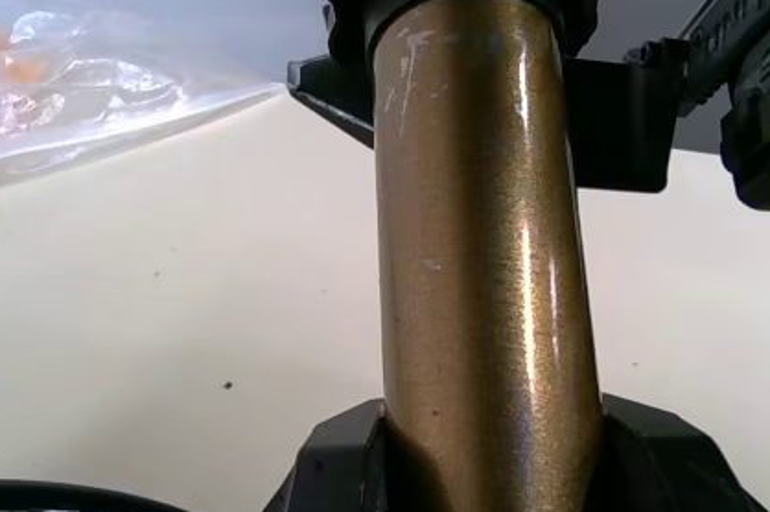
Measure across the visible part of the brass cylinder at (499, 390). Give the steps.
True size ≈ 2.4 cm
Endpoints: (386, 395), (598, 387)
Size in pixels = √((598 - 386)² + (395 - 387)²) = 212 px
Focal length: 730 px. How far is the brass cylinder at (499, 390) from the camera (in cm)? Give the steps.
Depth = focal length × true size / size in pixels = 730 × 2.4 / 212 = 8.3 cm
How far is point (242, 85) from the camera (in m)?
0.533
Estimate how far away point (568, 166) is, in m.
0.094
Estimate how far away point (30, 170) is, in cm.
41.5
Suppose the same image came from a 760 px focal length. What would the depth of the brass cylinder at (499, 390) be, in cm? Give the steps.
Depth = focal length × true size / size in pixels = 760 × 2.4 / 212 = 8.6 cm
